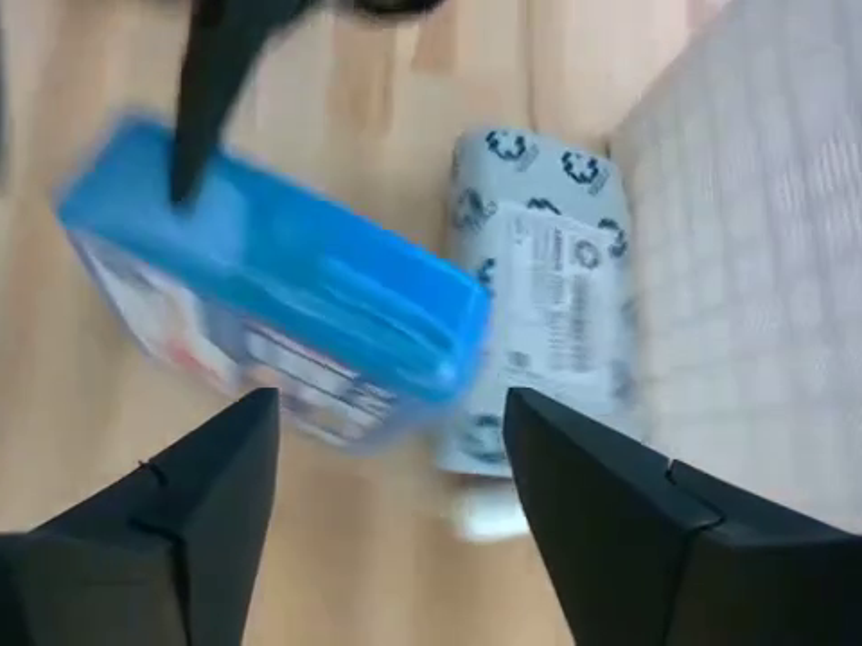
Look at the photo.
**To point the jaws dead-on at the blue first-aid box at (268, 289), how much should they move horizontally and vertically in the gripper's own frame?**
Left: 3.4 cm, up: 0.8 cm

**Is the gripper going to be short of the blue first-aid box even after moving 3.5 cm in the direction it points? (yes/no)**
Yes

